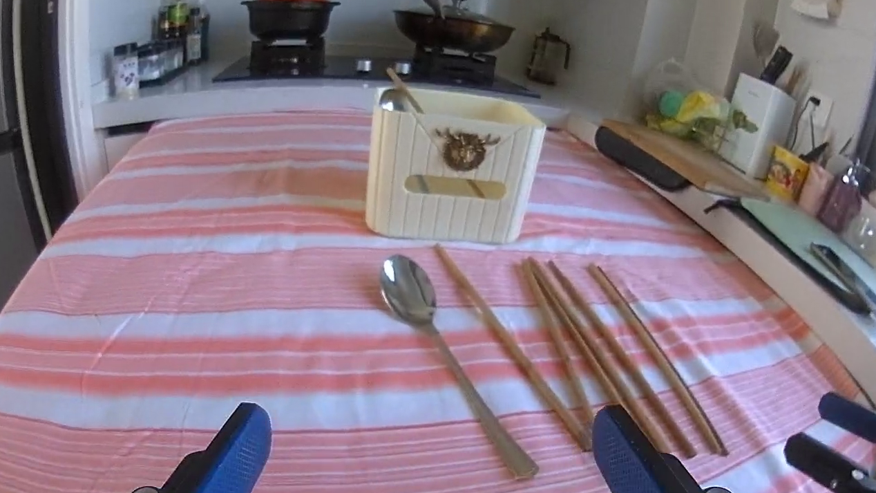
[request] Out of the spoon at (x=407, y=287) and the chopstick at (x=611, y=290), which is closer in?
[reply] the spoon
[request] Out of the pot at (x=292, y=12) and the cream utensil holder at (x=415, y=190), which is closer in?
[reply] the cream utensil holder
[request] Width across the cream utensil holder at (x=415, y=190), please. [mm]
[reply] ~155 mm
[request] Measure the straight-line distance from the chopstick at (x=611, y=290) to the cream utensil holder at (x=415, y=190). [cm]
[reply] ~21.0 cm
